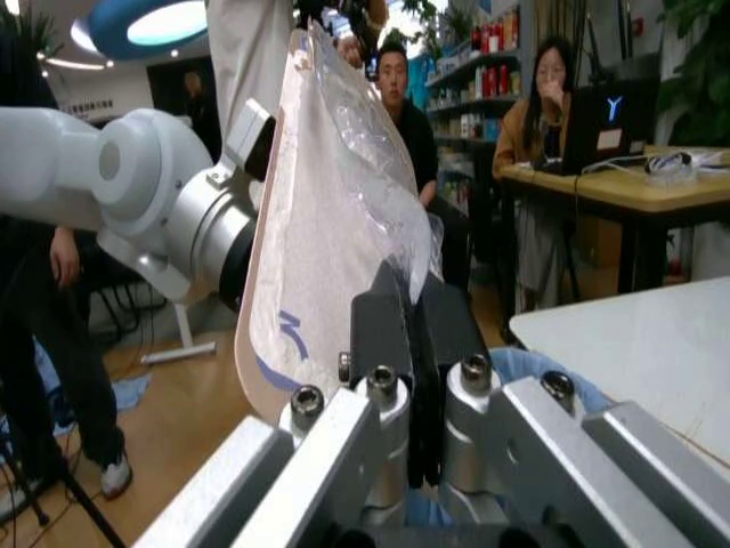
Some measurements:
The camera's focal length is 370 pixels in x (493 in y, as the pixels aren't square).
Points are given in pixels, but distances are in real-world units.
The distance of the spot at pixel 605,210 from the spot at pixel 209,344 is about 2.3 m.
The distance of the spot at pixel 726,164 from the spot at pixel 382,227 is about 1.6 m.
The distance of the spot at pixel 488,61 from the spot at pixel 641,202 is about 1.9 m.
